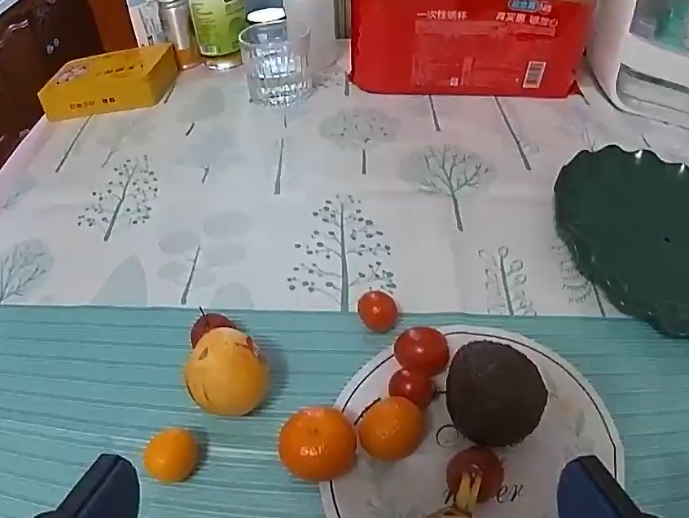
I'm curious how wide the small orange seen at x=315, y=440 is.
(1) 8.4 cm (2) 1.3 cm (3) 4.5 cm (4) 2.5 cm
(3) 4.5 cm
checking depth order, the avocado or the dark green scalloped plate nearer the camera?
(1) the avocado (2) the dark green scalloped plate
(1) the avocado
